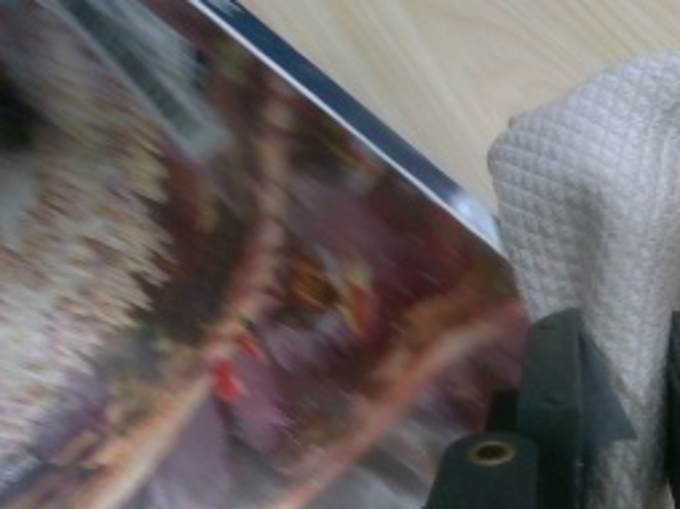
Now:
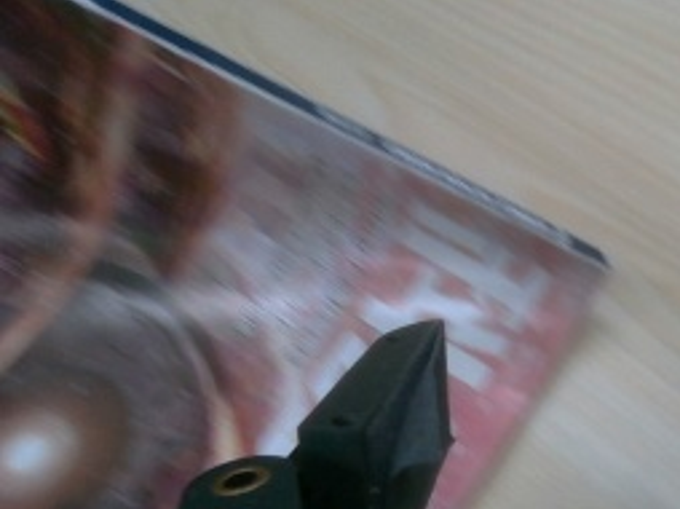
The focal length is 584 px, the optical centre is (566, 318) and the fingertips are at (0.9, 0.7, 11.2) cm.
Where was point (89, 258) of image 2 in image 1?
[370, 444]
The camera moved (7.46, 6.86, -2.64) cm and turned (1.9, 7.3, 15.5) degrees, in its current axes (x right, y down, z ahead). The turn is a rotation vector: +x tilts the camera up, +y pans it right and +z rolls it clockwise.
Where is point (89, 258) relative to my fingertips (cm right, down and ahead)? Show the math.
Same point in image 1: (370, 444)
Lens distortion: small
Without the rotation = (370, 444) rotated by (-1.9, -7.3, -15.5) degrees = (329, 532)
Disparity in y = 532 - 258 = 274 px
Pixels from centre = 532 - 318 = 214 px
Depth = (focal length * move down - pixels from centre * move ahead) / disparity = (584 * 6.86 - 214 * (-2.64)) / 274 = (4006.24 - (-564.96)) / 274 = 4571.2 / 274 = 16.7 cm
Right of the camera ≈ -13.8 cm
Down from the camera ≈ -1.7 cm
Offset = (right, down, depth) - fingertips = (-13.8, -1.7, 16.7) - (0.9, 0.7, 11.2) = (-14.7, -2.4, 5.5) cm
Would closing now pinch that exact spot? no
